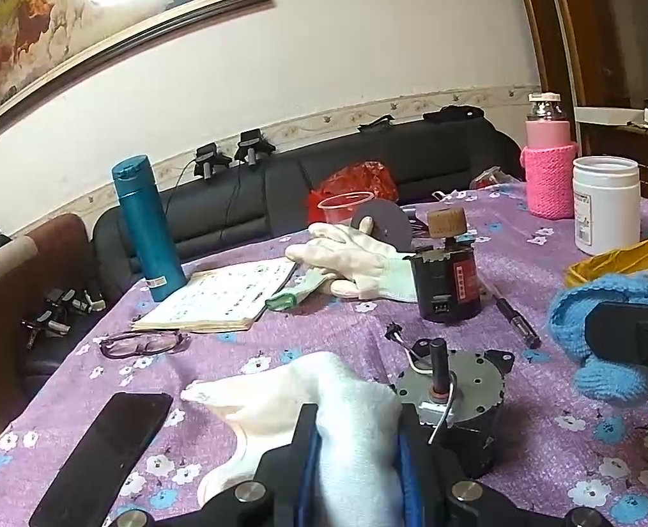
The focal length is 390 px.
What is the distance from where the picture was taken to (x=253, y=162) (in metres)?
1.541

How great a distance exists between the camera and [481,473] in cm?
17.6

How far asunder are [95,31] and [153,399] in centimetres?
192.0

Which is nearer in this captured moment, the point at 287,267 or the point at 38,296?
the point at 287,267

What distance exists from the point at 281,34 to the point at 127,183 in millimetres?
1340

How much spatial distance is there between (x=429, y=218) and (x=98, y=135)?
1819 millimetres

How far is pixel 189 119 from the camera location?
5.282 feet

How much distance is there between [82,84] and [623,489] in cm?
214.8

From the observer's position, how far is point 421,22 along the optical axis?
59.82 inches

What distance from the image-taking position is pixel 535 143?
19.20 inches

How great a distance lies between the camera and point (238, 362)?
0.349 meters

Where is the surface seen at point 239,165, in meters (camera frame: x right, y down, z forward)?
(-0.355, -0.410, 1.583)

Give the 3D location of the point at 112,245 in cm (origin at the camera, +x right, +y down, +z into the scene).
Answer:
(-89.5, -10.0, 149.5)

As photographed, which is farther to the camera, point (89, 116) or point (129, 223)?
point (89, 116)

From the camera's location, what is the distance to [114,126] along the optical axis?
1.582 metres

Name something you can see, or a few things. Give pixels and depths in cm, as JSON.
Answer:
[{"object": "pink bottle", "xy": [549, 164], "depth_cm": 47.5}, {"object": "small motor", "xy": [456, 388], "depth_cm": 17.0}, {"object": "teal flask", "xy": [149, 231], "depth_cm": 55.2}, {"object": "pen", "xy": [517, 321], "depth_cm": 29.5}, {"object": "booklet", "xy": [226, 298], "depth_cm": 50.0}, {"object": "black motor", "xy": [447, 279], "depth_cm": 31.3}]

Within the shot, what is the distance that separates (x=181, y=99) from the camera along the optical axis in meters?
1.576

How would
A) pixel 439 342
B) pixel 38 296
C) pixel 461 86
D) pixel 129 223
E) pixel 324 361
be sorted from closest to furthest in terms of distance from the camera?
pixel 324 361 < pixel 439 342 < pixel 129 223 < pixel 38 296 < pixel 461 86
